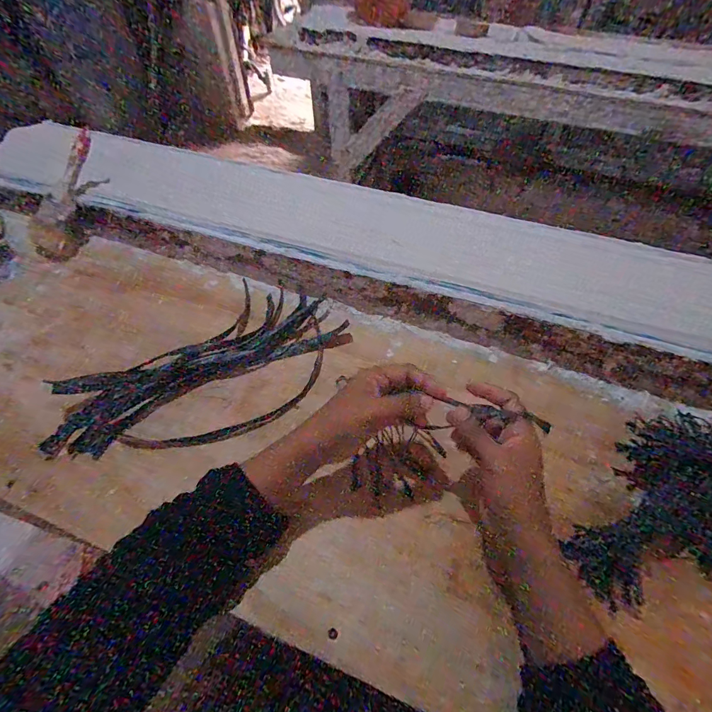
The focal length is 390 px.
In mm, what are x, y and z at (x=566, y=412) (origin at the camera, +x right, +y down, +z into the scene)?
(242, 65, 444)

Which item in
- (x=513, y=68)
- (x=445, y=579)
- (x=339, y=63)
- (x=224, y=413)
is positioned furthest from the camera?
(x=339, y=63)

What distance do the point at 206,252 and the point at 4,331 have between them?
0.895ft

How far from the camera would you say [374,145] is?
129.7 centimetres

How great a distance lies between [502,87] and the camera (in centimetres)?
103.9

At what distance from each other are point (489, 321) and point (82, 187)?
0.624 meters

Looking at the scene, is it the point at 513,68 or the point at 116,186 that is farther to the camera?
the point at 513,68

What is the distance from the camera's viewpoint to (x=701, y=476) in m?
0.383

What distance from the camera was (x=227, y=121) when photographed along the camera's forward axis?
63.35 inches

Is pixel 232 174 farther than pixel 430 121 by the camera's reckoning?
No

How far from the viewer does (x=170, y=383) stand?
442 mm

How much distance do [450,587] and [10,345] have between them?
1.948 feet

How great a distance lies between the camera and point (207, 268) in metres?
0.576

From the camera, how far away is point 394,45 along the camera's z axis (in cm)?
110.0

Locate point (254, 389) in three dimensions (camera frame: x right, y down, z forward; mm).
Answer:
(-119, 39, 454)

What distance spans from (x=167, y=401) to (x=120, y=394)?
0.048 meters

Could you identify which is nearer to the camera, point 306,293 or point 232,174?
point 306,293

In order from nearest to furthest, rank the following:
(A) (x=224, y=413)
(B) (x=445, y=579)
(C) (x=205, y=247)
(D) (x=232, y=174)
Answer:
(B) (x=445, y=579)
(A) (x=224, y=413)
(C) (x=205, y=247)
(D) (x=232, y=174)

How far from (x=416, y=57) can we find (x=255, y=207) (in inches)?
29.86

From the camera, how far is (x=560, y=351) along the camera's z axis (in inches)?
18.68

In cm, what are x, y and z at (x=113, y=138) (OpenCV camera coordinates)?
(-36.4, -32.8, 58.0)

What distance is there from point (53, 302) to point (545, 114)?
49.76 inches

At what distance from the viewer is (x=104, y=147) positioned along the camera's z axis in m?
0.572
